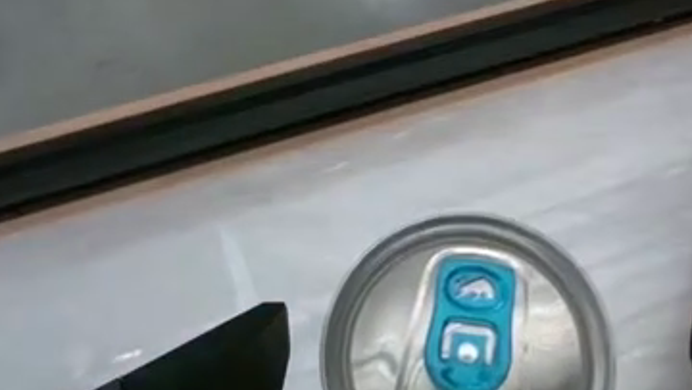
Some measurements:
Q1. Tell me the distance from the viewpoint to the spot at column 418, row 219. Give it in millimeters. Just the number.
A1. 254

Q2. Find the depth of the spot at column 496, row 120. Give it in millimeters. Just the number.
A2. 266

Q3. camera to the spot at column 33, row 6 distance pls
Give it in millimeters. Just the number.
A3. 1153

